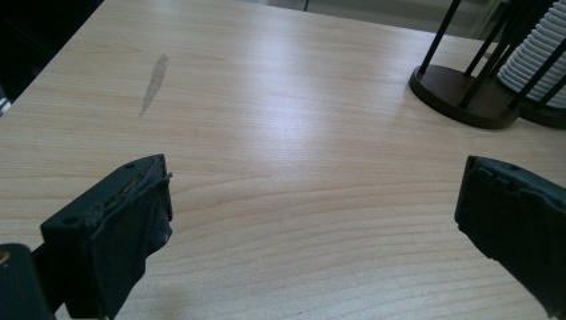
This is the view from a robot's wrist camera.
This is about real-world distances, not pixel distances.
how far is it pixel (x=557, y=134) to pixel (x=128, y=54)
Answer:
Around 414 mm
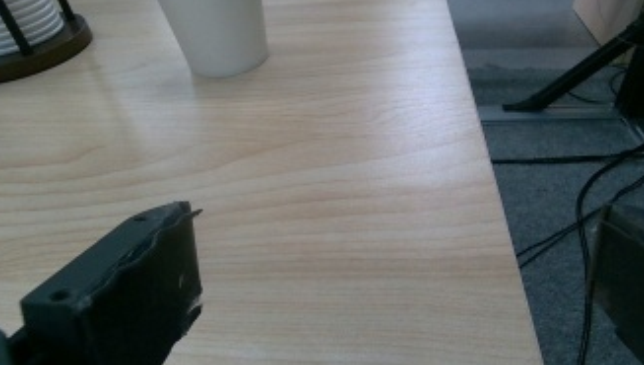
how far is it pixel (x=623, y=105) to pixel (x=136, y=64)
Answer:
Around 1408 mm
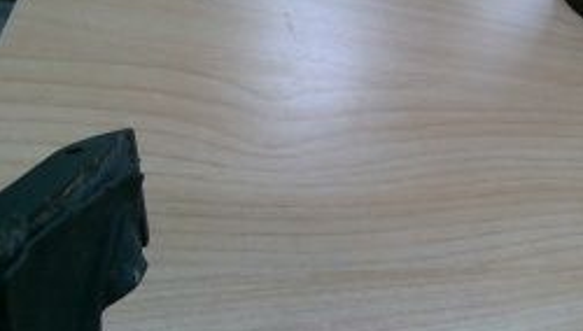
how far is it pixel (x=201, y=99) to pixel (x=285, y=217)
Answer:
Around 57 mm
